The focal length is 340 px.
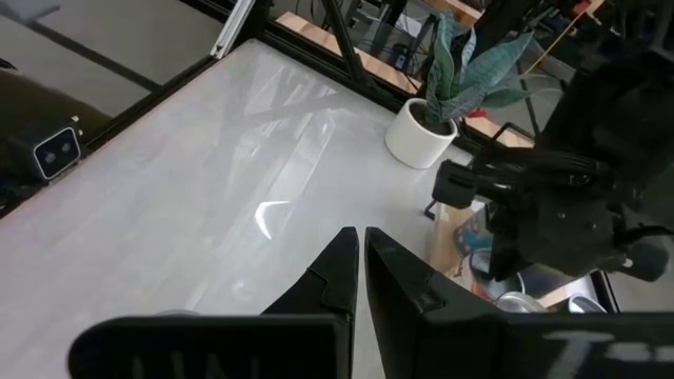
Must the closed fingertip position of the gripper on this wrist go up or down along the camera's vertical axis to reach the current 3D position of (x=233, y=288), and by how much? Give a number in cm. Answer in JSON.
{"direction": "down", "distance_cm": 8.0}

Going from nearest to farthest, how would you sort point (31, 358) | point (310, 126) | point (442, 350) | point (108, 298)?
point (442, 350) < point (31, 358) < point (108, 298) < point (310, 126)

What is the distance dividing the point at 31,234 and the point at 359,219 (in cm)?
34.2

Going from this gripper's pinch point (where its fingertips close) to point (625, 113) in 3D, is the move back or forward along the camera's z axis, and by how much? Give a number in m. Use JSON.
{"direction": "forward", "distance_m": 0.090}

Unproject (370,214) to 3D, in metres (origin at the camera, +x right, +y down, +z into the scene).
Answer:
(0.050, 0.034, 0.472)

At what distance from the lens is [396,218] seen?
0.487 m

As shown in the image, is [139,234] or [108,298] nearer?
[108,298]

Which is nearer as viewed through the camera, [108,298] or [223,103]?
[108,298]

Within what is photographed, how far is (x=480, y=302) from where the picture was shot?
0.062 m

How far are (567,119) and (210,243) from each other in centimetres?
33.7

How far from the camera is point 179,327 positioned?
0.035 meters

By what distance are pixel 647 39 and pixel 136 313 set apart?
41.2 centimetres

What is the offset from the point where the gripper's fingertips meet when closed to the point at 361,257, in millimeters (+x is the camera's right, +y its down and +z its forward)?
(23, 63, 303)

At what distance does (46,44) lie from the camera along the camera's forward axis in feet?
4.374

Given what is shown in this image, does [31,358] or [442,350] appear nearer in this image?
[442,350]

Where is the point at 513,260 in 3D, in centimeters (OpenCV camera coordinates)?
(16.0, 6.3, 30.4)

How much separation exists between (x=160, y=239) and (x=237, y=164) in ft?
0.454

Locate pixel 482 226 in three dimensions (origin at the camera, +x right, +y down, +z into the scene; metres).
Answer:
(0.172, 0.043, 0.394)

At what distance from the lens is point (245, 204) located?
0.407m

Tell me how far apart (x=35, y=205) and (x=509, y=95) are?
22.11 inches

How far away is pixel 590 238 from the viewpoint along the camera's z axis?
222 millimetres

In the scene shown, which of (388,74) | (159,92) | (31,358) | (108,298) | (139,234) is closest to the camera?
(31,358)

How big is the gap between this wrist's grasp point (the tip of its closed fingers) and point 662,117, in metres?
0.189

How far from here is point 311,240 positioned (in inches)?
16.11

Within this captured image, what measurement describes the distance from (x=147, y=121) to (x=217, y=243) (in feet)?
0.639

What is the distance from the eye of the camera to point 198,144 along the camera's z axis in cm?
43.7

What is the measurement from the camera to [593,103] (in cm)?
23.1
